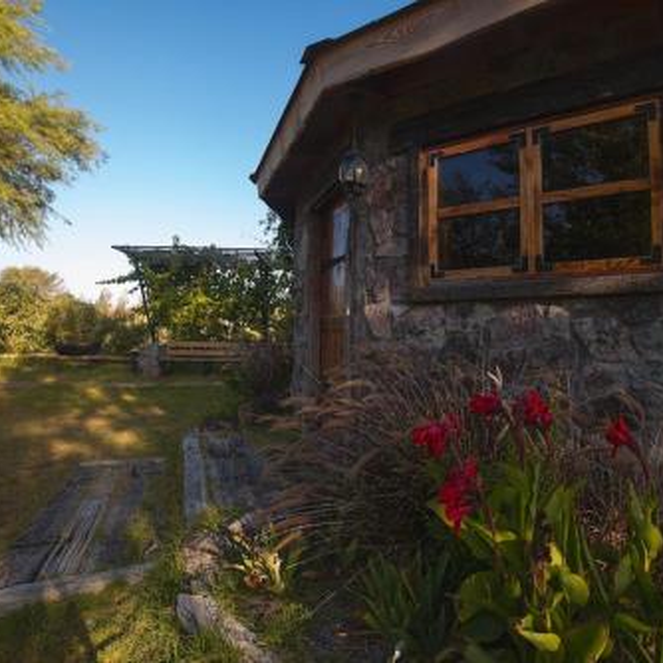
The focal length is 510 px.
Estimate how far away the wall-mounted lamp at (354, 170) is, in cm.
350.5
